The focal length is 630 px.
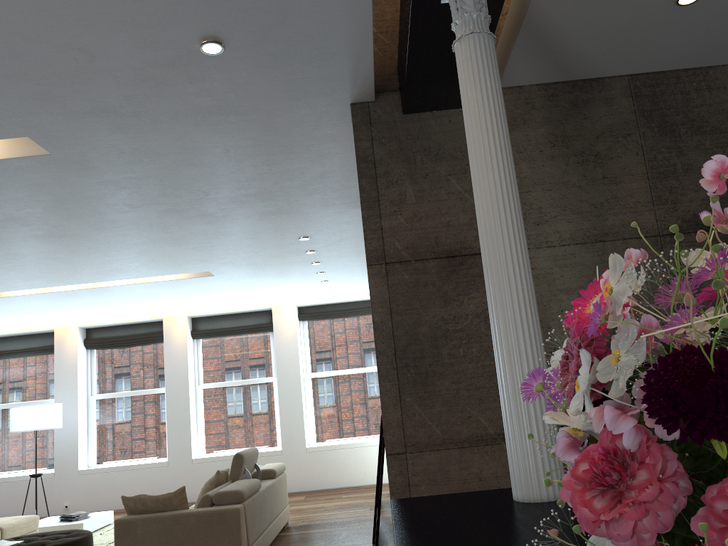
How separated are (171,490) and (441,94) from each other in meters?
8.68

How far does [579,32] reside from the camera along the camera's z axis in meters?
3.14

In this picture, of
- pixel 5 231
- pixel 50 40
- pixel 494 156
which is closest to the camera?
pixel 494 156

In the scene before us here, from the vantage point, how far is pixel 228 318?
427 inches

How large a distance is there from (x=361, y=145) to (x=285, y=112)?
500mm

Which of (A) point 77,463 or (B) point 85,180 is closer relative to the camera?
(B) point 85,180

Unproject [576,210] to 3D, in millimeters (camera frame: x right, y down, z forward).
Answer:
(1178, -344, 3487)

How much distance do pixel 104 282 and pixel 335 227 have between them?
3384 mm

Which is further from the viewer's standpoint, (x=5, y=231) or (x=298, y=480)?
(x=298, y=480)

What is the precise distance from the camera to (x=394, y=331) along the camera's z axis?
3.38 meters

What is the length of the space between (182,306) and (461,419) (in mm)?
7215

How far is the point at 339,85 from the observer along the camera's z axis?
344cm

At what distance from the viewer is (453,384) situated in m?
3.32

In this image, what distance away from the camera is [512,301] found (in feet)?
7.03

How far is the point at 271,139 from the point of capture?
404 cm

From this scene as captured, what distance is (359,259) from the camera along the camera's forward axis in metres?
7.70

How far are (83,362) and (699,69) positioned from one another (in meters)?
10.1

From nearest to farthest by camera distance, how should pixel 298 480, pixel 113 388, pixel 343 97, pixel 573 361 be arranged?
pixel 573 361 → pixel 343 97 → pixel 298 480 → pixel 113 388

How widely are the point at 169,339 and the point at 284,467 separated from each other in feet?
13.5

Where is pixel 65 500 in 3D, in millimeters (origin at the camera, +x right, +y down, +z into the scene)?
(-4754, 3632, 10049)

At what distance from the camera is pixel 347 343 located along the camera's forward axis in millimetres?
10789

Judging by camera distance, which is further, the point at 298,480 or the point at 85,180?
the point at 298,480

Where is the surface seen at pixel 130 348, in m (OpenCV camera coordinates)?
(-4.03, 1.31, 10.88)
